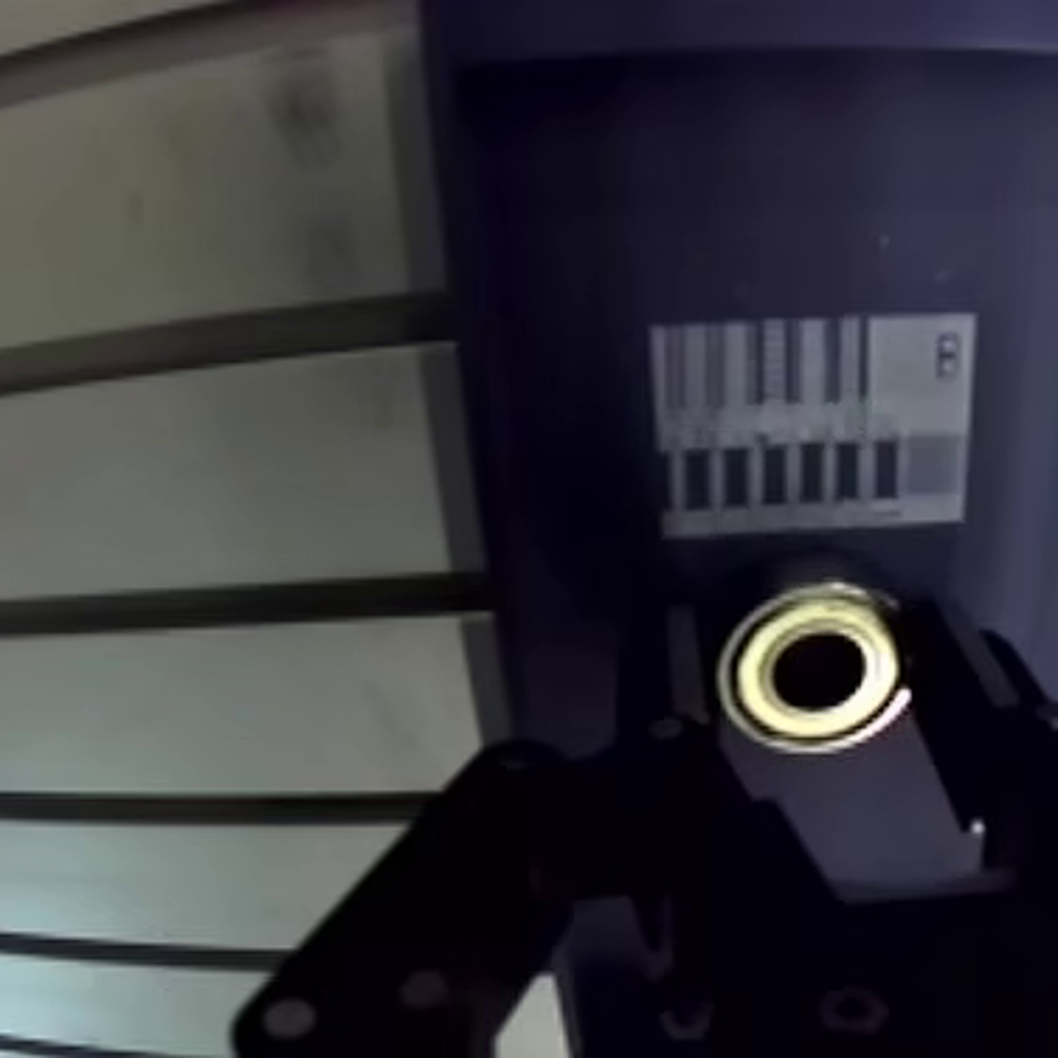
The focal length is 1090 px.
Prompt: What is the depth value of the barcode label at pixel column 811, row 409?
Response: Along the camera's viewing axis, the barcode label at pixel column 811, row 409 is 16.4 cm out.

Prompt: length the barcode label at pixel column 811, row 409 please
Response: The real-world length of the barcode label at pixel column 811, row 409 comes to approximately 5.0 cm.

